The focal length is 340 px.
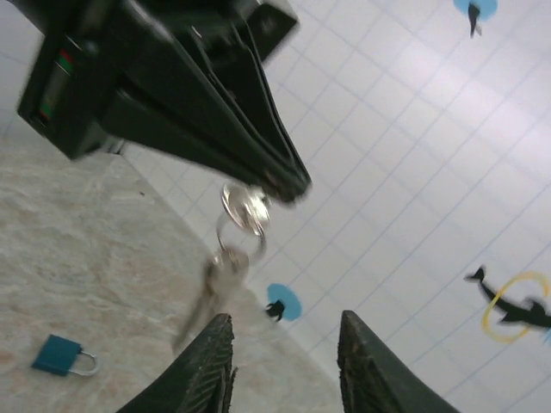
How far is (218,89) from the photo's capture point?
0.362 ft

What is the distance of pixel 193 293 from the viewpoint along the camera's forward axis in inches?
23.21

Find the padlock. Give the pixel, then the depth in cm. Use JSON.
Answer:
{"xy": [57, 354], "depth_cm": 34.7}

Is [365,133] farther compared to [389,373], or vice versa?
[365,133]

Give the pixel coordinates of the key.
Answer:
(205, 301)

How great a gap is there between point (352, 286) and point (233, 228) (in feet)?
0.939

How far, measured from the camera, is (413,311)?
626 millimetres

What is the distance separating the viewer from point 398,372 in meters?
0.062

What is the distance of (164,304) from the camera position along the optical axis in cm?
52.4

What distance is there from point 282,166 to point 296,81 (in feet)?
2.042

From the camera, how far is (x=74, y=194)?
594 millimetres

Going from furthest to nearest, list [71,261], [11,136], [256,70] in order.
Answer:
[11,136] → [71,261] → [256,70]

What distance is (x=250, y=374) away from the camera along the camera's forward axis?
52.3 cm

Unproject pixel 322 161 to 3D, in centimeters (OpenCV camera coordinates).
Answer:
(8.8, -9.3, 68.5)

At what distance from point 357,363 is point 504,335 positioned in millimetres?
649

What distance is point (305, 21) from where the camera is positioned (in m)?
0.693

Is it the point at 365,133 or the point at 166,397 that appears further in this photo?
the point at 365,133

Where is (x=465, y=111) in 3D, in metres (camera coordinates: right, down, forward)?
(0.331, -0.170, 0.592)

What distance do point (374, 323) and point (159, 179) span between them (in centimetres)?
59.0
